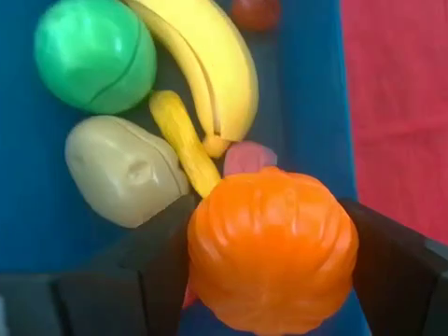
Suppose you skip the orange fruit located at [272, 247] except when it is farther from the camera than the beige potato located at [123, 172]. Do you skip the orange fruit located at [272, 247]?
yes
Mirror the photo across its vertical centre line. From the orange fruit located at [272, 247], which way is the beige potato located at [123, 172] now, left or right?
right
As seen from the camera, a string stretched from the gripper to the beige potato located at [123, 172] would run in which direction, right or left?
left
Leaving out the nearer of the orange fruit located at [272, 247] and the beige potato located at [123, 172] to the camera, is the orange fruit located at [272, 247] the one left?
no
